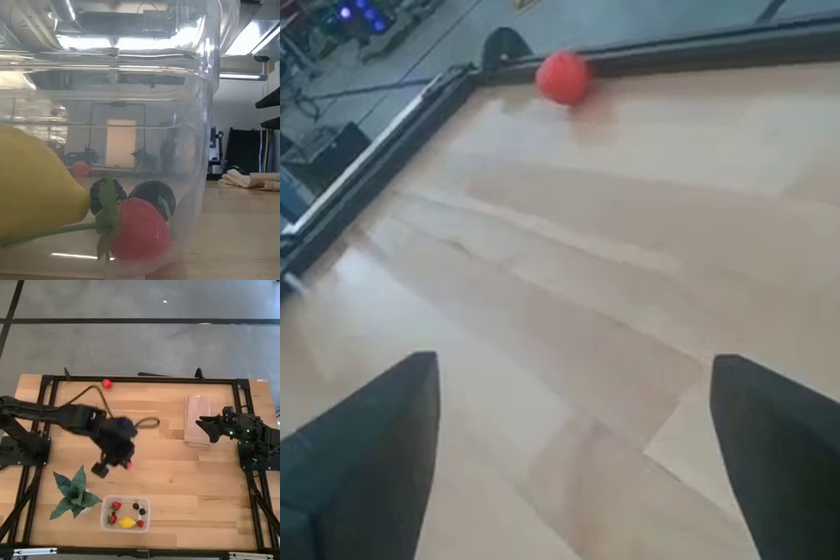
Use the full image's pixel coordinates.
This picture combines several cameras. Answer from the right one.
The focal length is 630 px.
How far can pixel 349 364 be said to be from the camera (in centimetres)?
47.8

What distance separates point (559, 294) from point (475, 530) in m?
0.14

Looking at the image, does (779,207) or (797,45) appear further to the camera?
(797,45)

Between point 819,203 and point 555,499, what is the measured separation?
17.9cm

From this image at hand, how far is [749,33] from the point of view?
1.344 ft

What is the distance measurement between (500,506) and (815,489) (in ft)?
0.76

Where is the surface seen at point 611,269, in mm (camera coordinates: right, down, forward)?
(28, -6, 356)

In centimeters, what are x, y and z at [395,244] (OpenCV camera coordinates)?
(-15.6, -3.4, 58.5)

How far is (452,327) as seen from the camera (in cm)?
42.2

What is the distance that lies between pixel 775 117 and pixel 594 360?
17.4cm

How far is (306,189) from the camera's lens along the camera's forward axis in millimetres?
2379

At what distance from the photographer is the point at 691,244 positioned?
33.0cm

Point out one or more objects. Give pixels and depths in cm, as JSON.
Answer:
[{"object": "red fruit", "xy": [566, 74], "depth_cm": 51.9}]

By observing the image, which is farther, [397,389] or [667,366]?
[667,366]

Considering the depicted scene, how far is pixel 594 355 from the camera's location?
0.32 metres

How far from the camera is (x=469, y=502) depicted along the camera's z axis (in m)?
0.30

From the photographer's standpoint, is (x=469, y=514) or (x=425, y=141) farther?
(x=425, y=141)

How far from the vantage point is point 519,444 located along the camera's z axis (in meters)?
0.30
